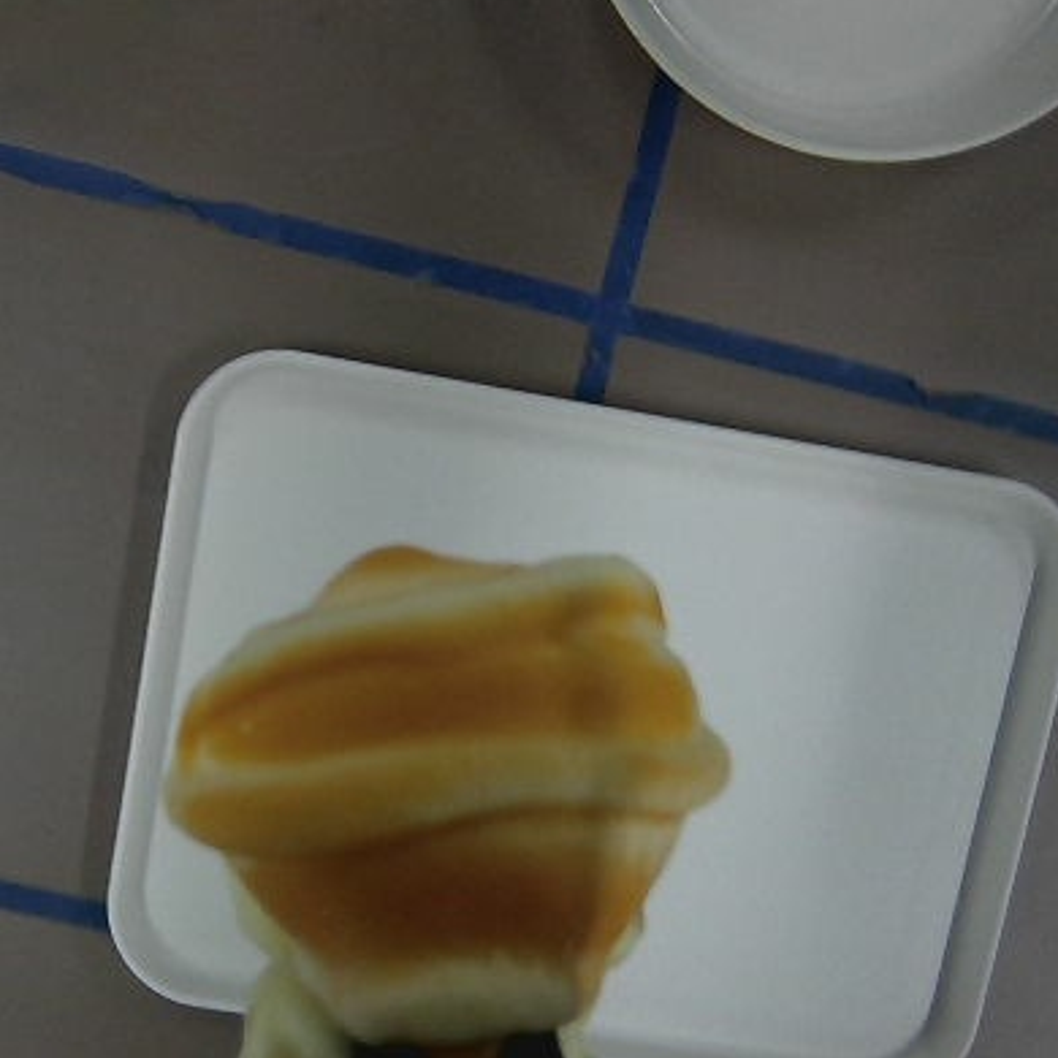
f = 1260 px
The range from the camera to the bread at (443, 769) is 13 centimeters.
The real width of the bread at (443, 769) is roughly 5 centimeters.
